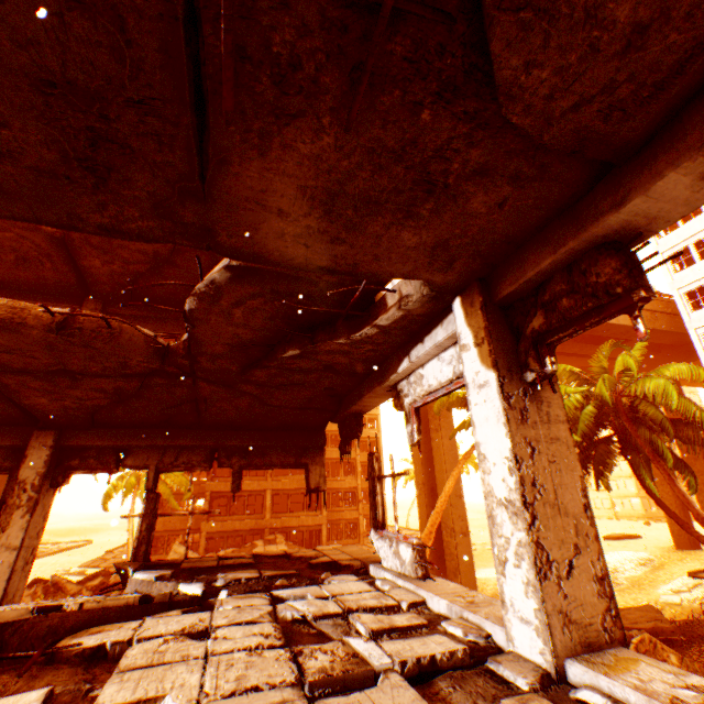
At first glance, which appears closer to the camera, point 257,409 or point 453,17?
point 453,17

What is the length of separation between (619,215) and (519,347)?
42.5 inches

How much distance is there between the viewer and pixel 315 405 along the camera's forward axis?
21.2 ft

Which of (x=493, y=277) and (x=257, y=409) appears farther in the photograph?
(x=257, y=409)

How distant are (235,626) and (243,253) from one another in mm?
2940

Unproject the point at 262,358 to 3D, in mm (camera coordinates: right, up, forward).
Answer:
(-1264, -85, 4965)

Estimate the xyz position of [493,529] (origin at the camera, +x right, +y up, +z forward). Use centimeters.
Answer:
(102, -128, 254)

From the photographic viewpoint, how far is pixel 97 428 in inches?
254

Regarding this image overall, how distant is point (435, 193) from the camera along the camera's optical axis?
2094 millimetres

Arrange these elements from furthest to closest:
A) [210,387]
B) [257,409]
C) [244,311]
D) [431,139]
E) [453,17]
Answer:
[257,409], [210,387], [244,311], [431,139], [453,17]

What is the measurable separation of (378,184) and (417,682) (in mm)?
3060

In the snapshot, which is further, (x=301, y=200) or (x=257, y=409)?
(x=257, y=409)

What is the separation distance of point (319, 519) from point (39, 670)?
31048mm

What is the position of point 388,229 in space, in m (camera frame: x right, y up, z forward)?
(0.25, 0.82, 2.35)

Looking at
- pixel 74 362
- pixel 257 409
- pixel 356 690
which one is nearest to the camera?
pixel 356 690

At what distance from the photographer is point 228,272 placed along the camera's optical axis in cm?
350

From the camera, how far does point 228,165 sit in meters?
1.86

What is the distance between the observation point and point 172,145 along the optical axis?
1784 mm

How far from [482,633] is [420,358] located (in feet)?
8.02

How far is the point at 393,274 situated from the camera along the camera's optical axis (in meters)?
2.87

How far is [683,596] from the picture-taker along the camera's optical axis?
20.1 m

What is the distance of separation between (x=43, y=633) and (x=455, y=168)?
4709 mm

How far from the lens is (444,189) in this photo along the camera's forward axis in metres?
2.07
